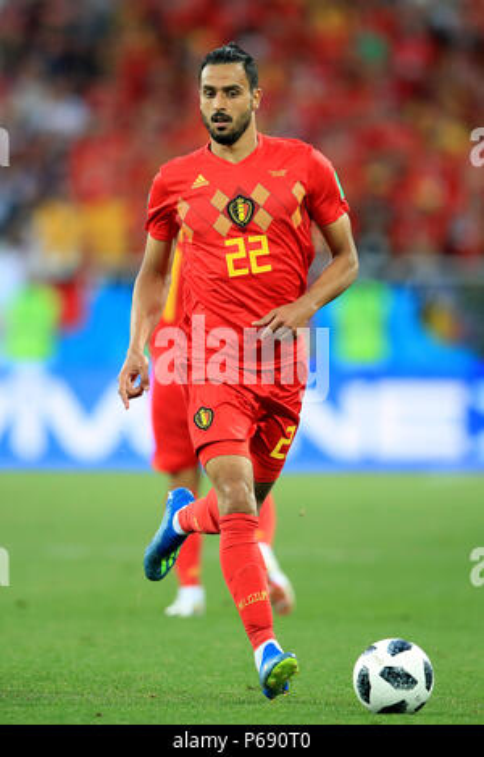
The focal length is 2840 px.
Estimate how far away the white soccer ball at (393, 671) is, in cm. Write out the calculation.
Endpoints: (352, 675), (433, 675)
True span ≈ 26.4 cm
Span in the image = 433 - 352 = 81 px
Distance = focal length · true span / span in the image = 2840 · 26.4 / 81 = 925.6 cm
